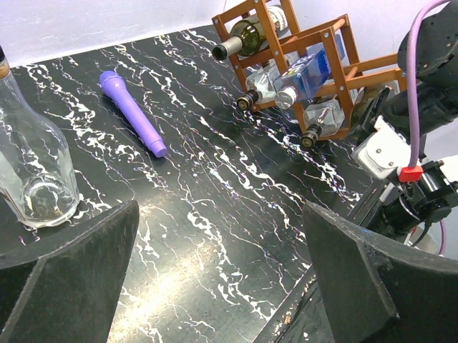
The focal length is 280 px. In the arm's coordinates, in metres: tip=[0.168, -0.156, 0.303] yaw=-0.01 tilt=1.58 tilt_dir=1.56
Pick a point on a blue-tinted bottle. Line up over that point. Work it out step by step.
Blue-tinted bottle: pixel (299, 85)
Spot straight below the gripper: (166, 327)
Gap right in the image ≈ 0.174 m
Gap up in the image ≈ 0.368 m
Image right, in the arm's axes = (cos(yaw), sin(yaw)) = (cos(-0.01), sin(-0.01)) = (1.000, -0.010)
Image up, in the arm's axes = (-sin(yaw), cos(yaw)) = (0.010, 1.000)
Move = gap right × image right + gap up × image up = 0.174 × (1.000, -0.010) + 0.368 × (0.010, 1.000) = (0.178, 0.366) m
Target = tip + move = (0.168, -0.156) + (0.178, 0.366) = (0.346, 0.210) m
Length of the move = √(0.178² + 0.366²) = 0.407 m
Already lined up (within 0.02 m)? 0.407 ≥ 0.02, so no
